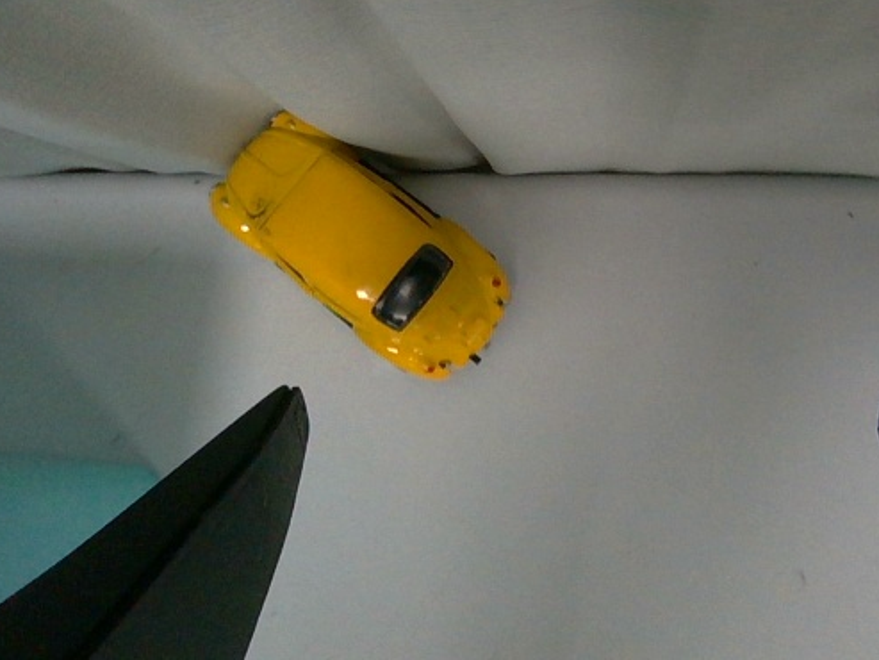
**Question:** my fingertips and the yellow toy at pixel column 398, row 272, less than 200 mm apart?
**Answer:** Yes

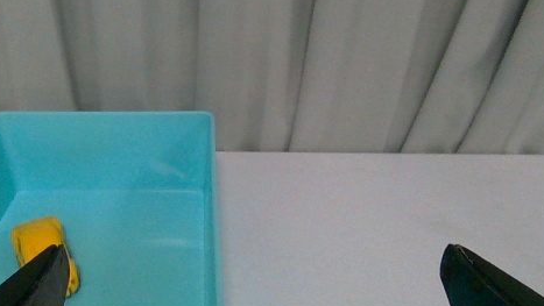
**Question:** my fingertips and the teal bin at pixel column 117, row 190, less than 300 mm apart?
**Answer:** No

